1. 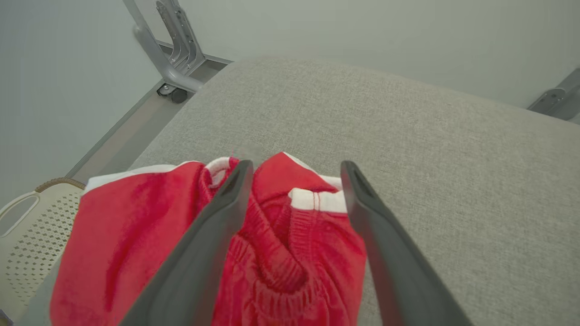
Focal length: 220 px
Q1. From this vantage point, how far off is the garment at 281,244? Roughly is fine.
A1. About 129 millimeters.

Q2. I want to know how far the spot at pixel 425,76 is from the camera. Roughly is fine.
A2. About 524 millimeters.

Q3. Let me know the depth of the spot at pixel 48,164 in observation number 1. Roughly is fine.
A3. About 518 millimeters.

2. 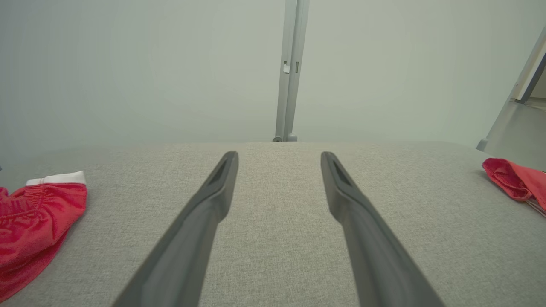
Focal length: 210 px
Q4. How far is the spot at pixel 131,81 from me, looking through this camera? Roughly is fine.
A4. About 624 millimeters.

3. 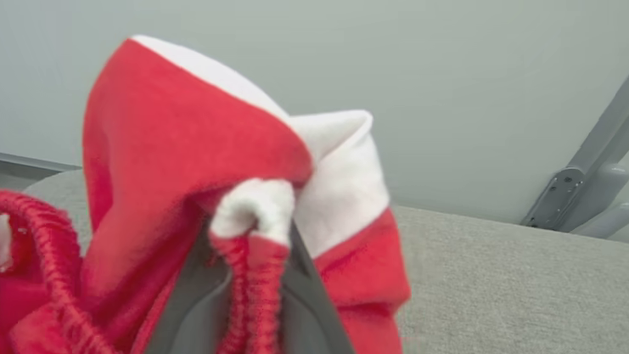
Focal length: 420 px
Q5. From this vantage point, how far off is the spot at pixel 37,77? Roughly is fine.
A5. About 600 millimeters.

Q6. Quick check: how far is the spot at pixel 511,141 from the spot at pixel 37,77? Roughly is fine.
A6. About 698 millimeters.

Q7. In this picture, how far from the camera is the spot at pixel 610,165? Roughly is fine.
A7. About 601 millimeters.

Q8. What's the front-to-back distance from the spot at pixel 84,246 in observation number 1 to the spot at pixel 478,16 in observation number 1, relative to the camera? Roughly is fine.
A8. About 245 millimeters.

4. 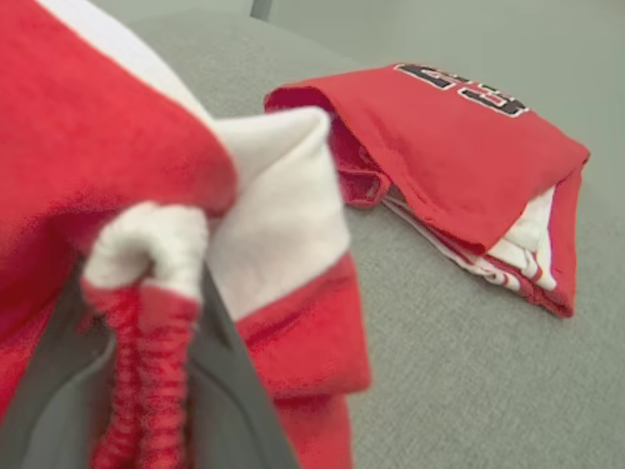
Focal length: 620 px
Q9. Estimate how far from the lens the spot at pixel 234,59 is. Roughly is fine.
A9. About 491 millimeters.

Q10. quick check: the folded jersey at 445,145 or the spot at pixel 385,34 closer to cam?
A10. The folded jersey at 445,145.

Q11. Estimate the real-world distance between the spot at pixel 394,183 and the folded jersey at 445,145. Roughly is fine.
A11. About 51 millimeters.

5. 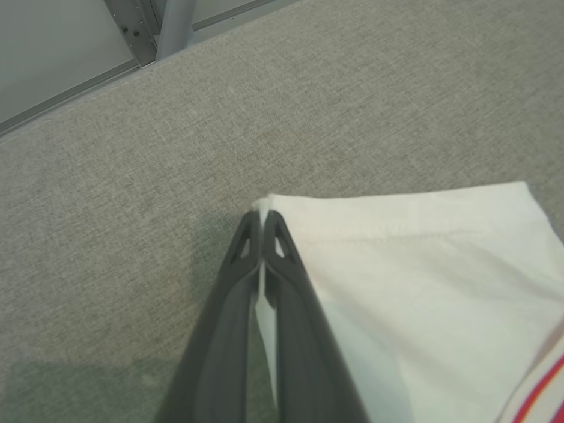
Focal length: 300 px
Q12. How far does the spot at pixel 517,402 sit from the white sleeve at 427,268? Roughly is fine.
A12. About 56 millimeters.

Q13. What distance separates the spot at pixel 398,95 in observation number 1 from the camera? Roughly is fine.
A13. About 254 millimeters.

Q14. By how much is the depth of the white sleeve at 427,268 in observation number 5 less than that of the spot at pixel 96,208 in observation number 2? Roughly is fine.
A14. 127 millimeters.

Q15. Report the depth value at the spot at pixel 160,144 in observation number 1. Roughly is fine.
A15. About 251 millimeters.

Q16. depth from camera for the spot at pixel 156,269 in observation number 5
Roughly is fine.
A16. About 113 millimeters.

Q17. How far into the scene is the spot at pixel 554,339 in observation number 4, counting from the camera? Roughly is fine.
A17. About 363 millimeters.

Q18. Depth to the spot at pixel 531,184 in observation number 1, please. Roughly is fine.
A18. About 181 millimeters.

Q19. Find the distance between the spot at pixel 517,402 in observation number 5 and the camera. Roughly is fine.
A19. About 113 millimeters.

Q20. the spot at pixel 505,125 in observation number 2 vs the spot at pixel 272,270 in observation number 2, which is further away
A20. The spot at pixel 505,125 in observation number 2.

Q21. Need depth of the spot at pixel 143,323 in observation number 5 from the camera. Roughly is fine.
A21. About 108 millimeters.

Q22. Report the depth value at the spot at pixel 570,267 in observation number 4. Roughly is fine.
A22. About 397 millimeters.

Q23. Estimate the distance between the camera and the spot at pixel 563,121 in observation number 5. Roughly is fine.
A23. About 161 millimeters.

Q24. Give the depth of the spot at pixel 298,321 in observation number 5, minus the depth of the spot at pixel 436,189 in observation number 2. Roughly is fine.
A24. -269 millimeters.

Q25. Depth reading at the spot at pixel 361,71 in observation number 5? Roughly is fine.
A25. About 154 millimeters.

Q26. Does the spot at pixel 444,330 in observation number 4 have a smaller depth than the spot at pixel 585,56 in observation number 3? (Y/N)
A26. Y.

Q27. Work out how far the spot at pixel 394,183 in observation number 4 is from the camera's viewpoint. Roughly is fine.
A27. About 375 millimeters.

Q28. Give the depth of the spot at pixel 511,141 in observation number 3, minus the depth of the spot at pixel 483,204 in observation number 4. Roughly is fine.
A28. 193 millimeters.

